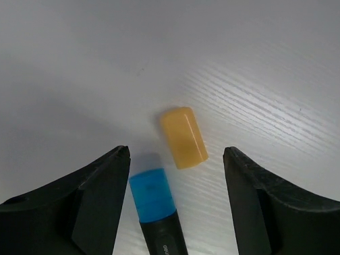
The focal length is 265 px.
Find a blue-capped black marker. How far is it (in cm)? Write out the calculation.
Location: (160, 220)
Endpoints: (142, 232), (179, 222)
Span in pixels = √((179 - 142)² + (232 - 222)²) = 38 px
Physical span ≈ 2.6 cm
Depth = focal length × physical span / span in pixels = 265 × 2.6 / 38 = 18.1 cm
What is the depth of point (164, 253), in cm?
18.1
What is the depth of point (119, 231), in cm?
19.1
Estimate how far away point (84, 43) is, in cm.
18.0
